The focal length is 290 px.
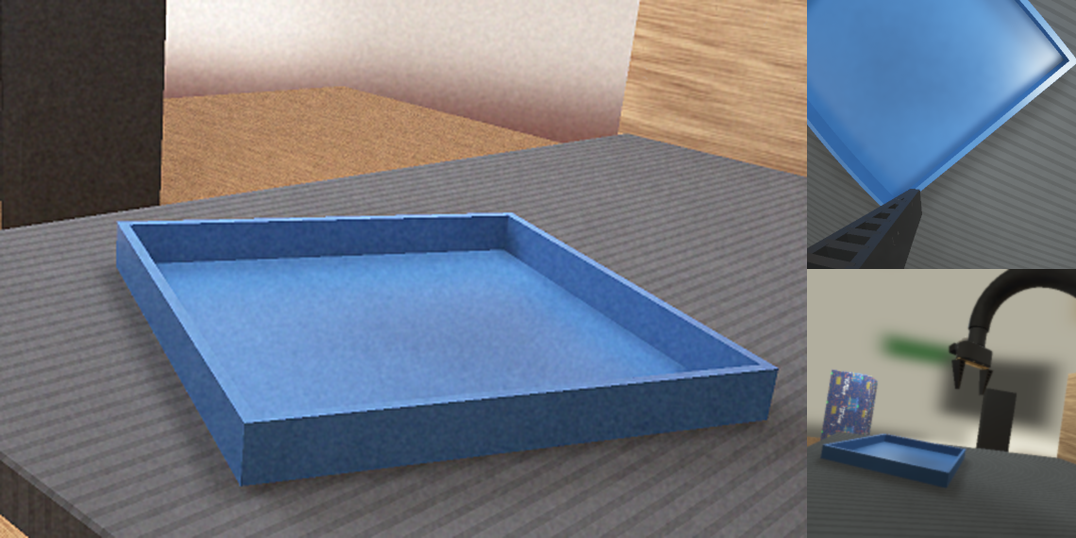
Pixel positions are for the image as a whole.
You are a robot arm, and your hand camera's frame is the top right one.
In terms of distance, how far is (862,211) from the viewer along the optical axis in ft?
1.257

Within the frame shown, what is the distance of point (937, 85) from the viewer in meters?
0.307

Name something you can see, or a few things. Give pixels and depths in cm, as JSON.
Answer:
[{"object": "tray", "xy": [908, 46], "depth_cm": 30.1}]

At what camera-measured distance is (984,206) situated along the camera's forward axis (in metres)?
0.343

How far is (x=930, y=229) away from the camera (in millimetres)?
369

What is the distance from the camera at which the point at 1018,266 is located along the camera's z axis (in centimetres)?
36.4

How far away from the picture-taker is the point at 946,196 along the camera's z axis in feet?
1.144

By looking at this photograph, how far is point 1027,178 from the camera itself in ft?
1.055

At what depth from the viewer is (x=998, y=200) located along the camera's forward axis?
33.7 cm
